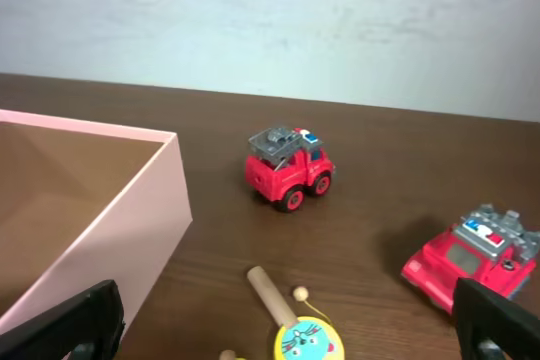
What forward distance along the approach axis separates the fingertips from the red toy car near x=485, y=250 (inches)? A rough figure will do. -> roughly 4 inches
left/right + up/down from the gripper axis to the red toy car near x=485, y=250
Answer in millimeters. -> 140 millimeters to the right, 64 millimeters down
